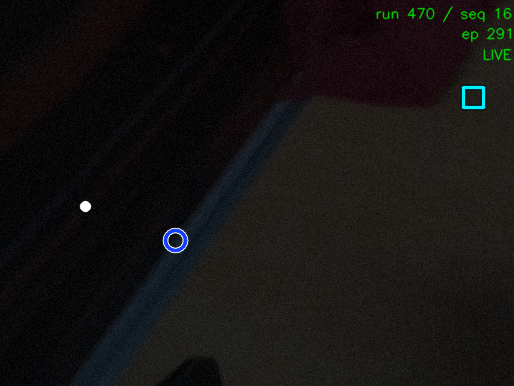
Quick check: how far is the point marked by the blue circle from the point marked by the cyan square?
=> 20.0 centimetres.
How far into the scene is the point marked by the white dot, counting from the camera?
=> 31.9 centimetres.
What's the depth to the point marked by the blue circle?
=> 34.2 centimetres.
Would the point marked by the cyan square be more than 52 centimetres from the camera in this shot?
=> No.
